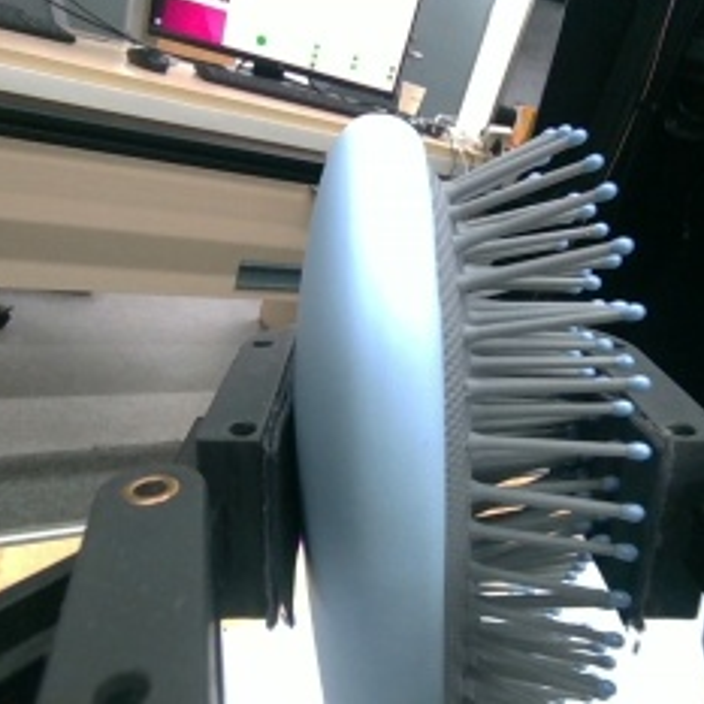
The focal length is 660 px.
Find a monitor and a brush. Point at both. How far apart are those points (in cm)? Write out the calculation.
Monitor: at (318, 28), depth ≈ 155.3 cm
Brush: at (466, 382), depth ≈ 8.5 cm
Difference across the image ≈ 76.0 cm
Depth difference = 155.3 − 8.5 = 146.8 cm
Distance = √(difference across the image² + depth difference²) = √(76.0² + 146.8²) = 165.3 cm
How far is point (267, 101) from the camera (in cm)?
135.1
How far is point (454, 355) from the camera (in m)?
0.080
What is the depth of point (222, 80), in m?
1.372
